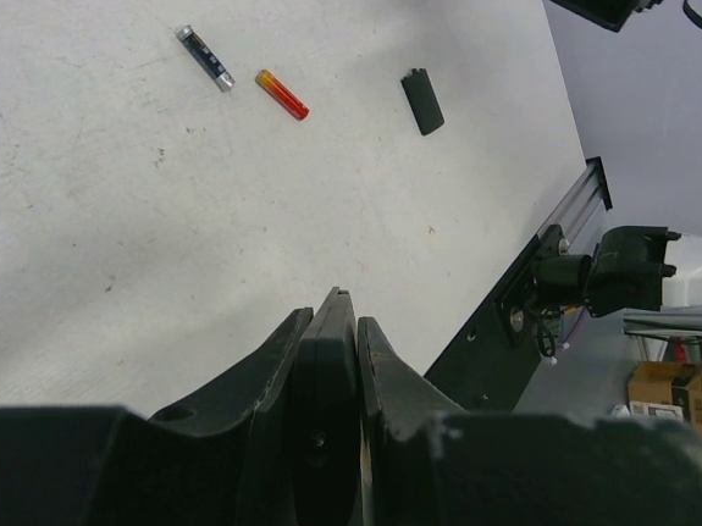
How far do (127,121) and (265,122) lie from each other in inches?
3.75

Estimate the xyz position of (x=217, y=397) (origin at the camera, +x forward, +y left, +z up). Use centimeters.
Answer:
(8.2, 2.3, -2.3)

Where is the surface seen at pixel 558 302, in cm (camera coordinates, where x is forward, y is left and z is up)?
(57.2, -24.8, -4.7)

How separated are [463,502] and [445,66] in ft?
1.702

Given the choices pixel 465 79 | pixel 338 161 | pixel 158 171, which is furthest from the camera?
pixel 465 79

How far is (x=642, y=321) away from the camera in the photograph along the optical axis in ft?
2.720

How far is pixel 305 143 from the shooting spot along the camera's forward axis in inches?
14.15

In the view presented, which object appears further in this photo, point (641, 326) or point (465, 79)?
point (641, 326)

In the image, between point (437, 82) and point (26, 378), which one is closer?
point (26, 378)

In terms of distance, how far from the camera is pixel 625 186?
2.517ft

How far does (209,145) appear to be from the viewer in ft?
0.999

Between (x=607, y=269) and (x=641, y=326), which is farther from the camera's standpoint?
(x=641, y=326)

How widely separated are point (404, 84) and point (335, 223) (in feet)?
0.530

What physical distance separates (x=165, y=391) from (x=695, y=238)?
50.5cm

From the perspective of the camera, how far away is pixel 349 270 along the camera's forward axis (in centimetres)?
38.3

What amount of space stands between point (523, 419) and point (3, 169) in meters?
0.270

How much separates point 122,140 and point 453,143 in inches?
13.03

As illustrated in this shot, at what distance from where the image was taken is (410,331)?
0.432m

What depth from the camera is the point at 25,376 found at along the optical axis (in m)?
0.229

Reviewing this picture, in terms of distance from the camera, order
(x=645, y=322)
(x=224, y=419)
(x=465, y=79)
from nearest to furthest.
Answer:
1. (x=224, y=419)
2. (x=465, y=79)
3. (x=645, y=322)

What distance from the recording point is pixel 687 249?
1.539ft

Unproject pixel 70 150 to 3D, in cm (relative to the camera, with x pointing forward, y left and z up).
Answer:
(24.8, 14.6, 5.9)

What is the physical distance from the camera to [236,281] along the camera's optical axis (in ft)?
1.024
